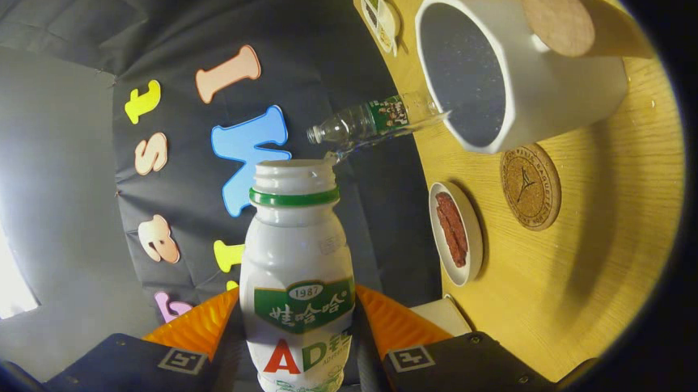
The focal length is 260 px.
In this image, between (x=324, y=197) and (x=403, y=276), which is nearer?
(x=324, y=197)

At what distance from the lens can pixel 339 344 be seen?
0.370ft

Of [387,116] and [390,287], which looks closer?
[387,116]

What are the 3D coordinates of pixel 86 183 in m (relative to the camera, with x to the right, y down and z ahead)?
(-1.288, -0.049, 0.829)

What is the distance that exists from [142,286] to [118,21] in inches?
52.11

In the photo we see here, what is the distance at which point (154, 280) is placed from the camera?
2.766 ft

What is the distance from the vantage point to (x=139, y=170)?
800 mm

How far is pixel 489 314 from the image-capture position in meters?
0.30

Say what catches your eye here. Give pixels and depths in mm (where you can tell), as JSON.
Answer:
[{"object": "wooden table", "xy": [594, 269]}, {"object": "small white dish", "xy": [457, 232], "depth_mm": 350}, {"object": "white bottle", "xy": [298, 269], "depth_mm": 95}, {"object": "big white cup", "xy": [546, 83]}, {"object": "clear plastic bottle", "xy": [372, 121]}, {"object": "round brown coaster", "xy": [531, 186], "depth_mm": 187}]

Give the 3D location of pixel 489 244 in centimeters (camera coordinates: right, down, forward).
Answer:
(17.9, 7.1, 29.6)

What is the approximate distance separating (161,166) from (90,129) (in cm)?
63.3

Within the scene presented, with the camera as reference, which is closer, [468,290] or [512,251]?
[512,251]

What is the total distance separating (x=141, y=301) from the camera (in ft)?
2.90

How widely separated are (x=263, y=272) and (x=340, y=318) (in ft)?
0.14

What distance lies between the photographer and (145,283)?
0.85 m

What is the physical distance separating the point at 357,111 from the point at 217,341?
0.37m

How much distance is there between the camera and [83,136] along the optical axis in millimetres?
799

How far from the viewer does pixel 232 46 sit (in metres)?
0.70
